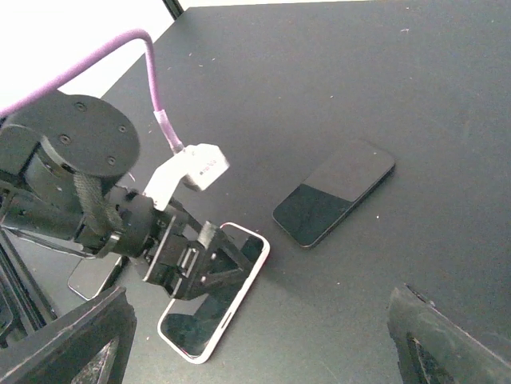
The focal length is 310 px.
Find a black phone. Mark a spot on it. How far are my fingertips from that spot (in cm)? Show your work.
Where the fingertips would meet: pixel (261, 301), depth ~ 9.6 cm
Black phone: pixel (322, 202), depth ~ 36.4 cm
Forward = object depth - fingertip depth = 36.4 - 9.6 = 26.8 cm
Right of the fingertips ~ 7.8 cm
Down from the fingertips ~ -2.3 cm
Straight-line distance = sqrt(forward**2 + right**2 + down**2) = sqrt(26.8**2 + 7.8**2 + (-2.3)**2) = 28.0 cm
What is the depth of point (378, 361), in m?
0.265
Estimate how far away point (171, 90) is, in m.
0.652
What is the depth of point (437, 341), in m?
0.069
